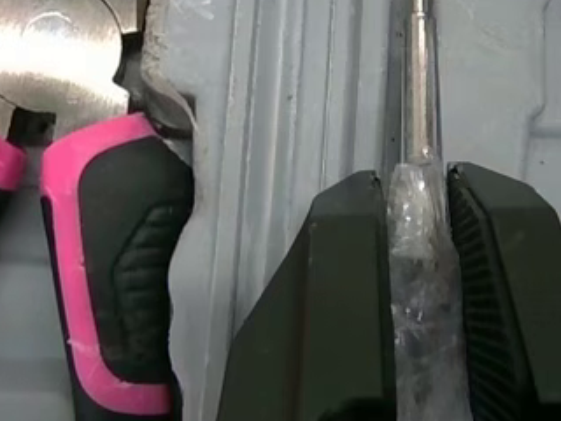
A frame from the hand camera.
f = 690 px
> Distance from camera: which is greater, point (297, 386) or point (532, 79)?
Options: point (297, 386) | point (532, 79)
point (532, 79)
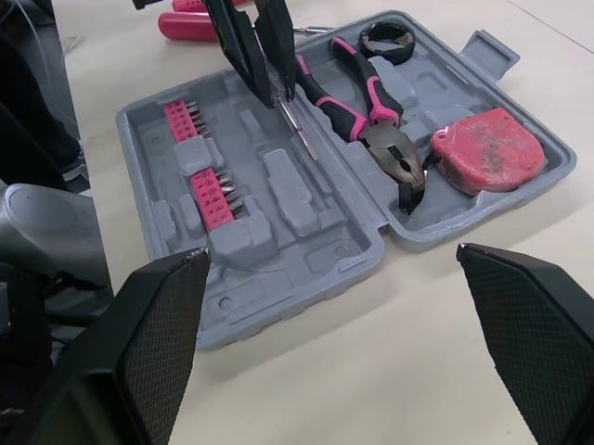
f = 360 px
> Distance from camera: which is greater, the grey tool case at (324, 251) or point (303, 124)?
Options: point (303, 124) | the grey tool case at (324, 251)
point (303, 124)
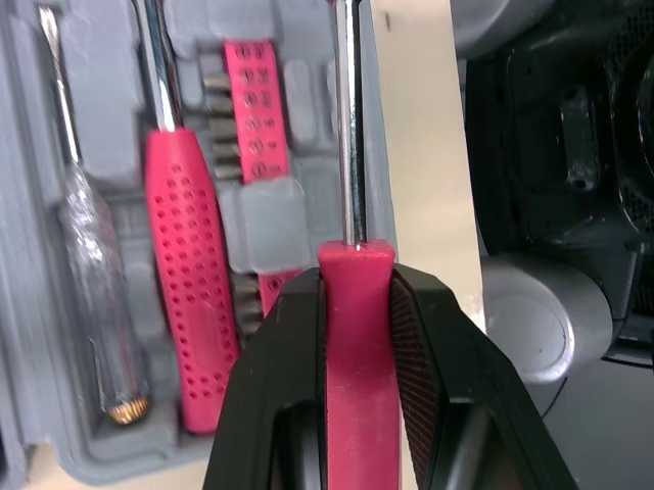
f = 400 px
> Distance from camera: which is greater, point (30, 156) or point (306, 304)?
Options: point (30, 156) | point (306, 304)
point (30, 156)
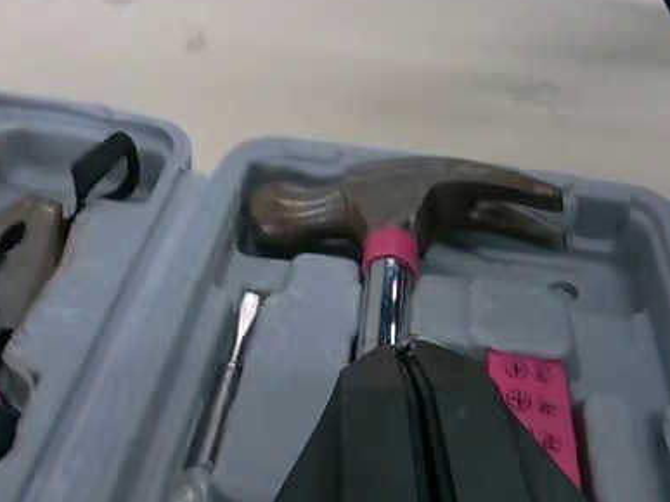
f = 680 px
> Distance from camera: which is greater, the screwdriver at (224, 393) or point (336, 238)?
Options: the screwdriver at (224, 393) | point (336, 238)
point (336, 238)
